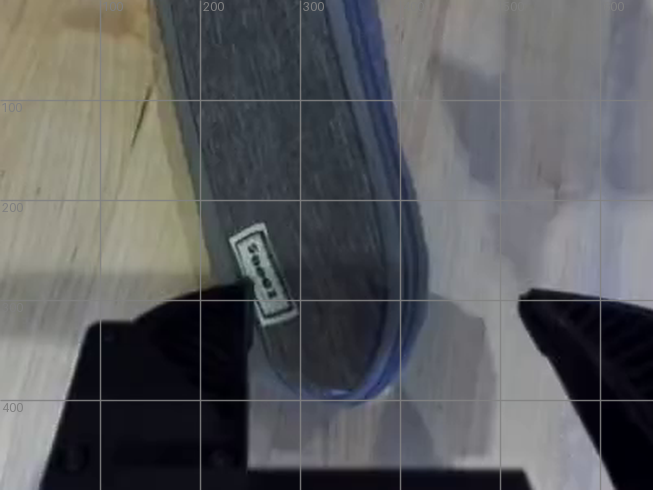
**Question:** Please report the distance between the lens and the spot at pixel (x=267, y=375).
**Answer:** 263 millimeters

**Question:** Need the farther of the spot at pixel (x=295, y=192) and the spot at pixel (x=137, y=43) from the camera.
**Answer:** the spot at pixel (x=137, y=43)

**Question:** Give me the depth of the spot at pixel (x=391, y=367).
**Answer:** 201 millimeters

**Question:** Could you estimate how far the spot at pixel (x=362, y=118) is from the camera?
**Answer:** 199 millimeters

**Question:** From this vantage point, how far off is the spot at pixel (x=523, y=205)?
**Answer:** 315 millimeters

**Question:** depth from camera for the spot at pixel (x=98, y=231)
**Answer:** 253 millimeters

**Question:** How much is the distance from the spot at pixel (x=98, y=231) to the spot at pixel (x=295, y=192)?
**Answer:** 98 millimeters

